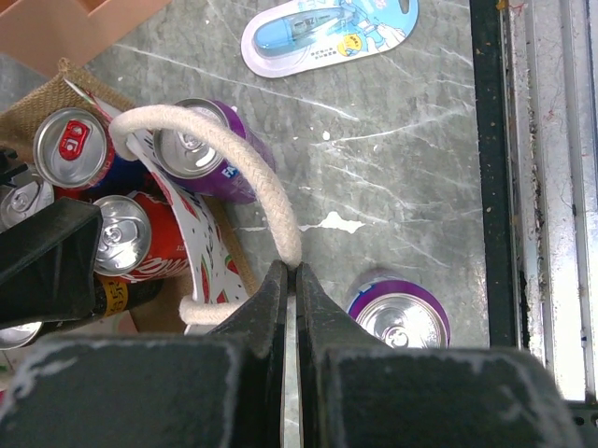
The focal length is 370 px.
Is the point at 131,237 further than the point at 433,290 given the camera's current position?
No

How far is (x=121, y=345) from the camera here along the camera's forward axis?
0.111 ft

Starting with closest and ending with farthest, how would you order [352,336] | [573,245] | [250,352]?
[250,352] → [352,336] → [573,245]

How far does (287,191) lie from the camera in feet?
1.126

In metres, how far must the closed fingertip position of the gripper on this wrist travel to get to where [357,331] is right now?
0.067

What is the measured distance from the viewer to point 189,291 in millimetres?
348

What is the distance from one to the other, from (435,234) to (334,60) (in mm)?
186

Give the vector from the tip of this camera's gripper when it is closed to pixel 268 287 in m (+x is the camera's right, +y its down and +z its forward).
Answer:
(-0.010, 0.000, -0.035)

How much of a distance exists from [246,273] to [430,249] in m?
0.167

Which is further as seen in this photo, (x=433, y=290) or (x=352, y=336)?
(x=433, y=290)

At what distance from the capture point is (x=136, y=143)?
212mm

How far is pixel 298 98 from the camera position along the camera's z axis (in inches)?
13.65

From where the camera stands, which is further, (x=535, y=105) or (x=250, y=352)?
(x=535, y=105)

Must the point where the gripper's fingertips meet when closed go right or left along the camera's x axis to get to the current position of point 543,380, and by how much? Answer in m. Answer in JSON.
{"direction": "right", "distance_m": 0.021}

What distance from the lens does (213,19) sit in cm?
36.6

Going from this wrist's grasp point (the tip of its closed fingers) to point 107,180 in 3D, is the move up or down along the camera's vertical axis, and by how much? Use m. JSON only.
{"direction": "up", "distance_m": 0.049}

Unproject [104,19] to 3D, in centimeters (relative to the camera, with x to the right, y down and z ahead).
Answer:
(-18.9, -20.2, 35.3)

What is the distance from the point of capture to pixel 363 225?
13.00 inches

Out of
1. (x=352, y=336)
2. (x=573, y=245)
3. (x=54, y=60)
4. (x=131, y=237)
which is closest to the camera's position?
(x=352, y=336)

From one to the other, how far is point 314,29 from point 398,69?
0.086 metres

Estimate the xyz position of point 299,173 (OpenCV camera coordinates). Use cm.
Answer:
(0.1, -5.0, 34.2)

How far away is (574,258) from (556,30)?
19.7cm

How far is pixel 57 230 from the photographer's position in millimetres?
157

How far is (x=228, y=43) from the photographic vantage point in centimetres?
36.2

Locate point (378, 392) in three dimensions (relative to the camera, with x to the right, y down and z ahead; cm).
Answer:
(0.7, 1.5, 3.2)

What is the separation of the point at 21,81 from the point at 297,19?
1.024ft

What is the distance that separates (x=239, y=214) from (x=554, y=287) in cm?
28.1
